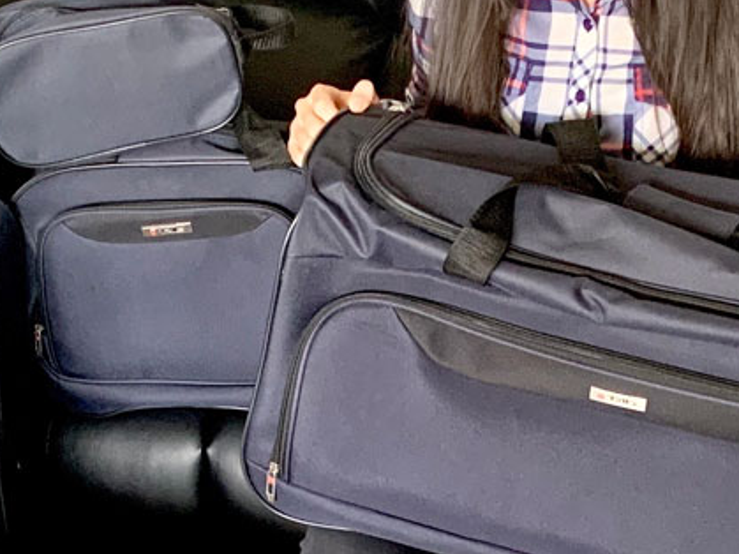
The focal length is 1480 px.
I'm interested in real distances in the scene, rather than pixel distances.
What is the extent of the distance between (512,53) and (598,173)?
27 centimetres

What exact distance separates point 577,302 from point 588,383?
64 mm

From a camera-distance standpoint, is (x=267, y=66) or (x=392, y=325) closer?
(x=392, y=325)

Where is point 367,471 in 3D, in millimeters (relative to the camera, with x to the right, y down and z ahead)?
(-2, 158, 1228)

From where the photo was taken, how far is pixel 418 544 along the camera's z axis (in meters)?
1.26

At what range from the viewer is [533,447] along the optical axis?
1.17 m

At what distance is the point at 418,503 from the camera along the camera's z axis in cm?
123

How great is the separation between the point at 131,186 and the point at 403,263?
1.01 ft

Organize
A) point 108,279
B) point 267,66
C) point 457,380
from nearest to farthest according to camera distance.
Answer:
point 457,380, point 108,279, point 267,66

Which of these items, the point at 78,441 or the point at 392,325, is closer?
the point at 392,325

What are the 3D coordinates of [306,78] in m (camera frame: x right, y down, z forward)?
(-0.07, -0.23, 1.70)

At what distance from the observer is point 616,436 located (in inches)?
45.3

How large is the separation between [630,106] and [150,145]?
44 centimetres

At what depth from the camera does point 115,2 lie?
1.35 m

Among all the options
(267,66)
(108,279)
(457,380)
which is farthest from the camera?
(267,66)

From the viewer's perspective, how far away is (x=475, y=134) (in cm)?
127

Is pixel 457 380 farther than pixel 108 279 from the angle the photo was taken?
No

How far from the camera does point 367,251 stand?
3.90ft

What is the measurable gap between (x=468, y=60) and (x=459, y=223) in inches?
10.9

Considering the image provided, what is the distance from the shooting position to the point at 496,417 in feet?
3.84

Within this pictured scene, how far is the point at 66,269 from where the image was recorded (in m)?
1.39

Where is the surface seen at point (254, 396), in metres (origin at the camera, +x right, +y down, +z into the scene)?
(-0.10, 0.10, 1.28)

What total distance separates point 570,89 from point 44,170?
0.50 meters
